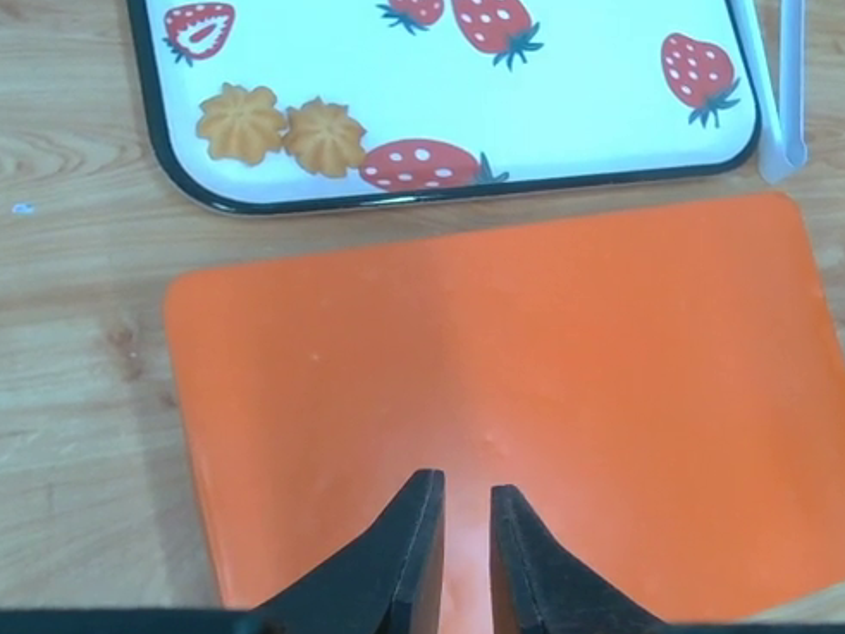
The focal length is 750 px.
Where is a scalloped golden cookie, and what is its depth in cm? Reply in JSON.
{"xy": [243, 123], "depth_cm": 37.6}
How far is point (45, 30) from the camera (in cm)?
35.8
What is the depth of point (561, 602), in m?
0.084
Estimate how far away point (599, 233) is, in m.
0.351
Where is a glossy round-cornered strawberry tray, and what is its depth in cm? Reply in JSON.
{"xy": [370, 92], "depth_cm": 39.9}
